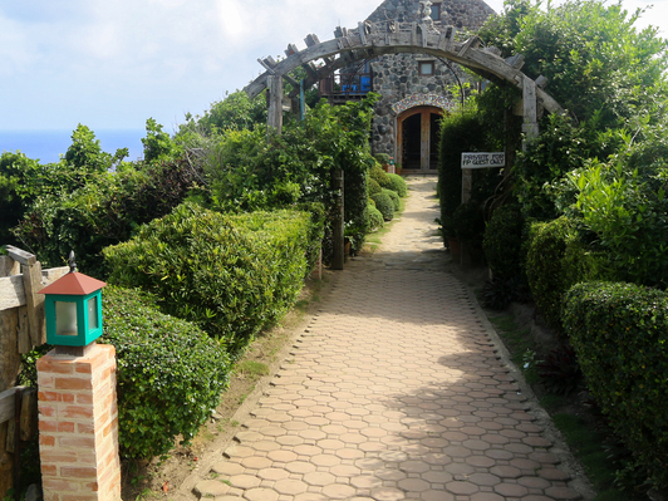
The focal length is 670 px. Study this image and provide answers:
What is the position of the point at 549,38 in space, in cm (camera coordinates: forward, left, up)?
(959, -308, 306)

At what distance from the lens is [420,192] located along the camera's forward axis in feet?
81.1

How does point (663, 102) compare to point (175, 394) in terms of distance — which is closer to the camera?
point (175, 394)

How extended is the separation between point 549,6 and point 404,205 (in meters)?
11.6

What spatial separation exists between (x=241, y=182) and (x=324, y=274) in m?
2.87

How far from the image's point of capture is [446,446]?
16.7ft

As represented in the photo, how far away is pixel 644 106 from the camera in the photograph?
8816mm

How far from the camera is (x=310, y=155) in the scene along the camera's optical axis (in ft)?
33.4

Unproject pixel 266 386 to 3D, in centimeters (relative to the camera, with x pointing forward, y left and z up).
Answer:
(630, 64, -126)

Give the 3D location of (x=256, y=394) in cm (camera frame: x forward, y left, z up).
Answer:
(607, 70, -129)

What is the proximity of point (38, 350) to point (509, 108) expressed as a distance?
881 centimetres

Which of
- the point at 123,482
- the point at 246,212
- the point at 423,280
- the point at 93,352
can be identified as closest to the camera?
the point at 93,352

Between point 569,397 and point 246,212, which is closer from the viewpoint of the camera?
point 569,397

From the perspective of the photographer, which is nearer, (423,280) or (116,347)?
(116,347)

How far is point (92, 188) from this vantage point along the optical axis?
11408mm

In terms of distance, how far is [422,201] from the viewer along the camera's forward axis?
73.8ft

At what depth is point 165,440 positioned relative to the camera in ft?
13.0

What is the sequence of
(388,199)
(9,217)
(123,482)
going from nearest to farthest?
(123,482) < (9,217) < (388,199)

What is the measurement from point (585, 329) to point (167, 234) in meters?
3.34

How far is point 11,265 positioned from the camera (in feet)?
12.3

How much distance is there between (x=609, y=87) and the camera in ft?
30.2

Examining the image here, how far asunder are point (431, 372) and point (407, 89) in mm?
20792

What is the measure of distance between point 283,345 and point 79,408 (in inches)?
164
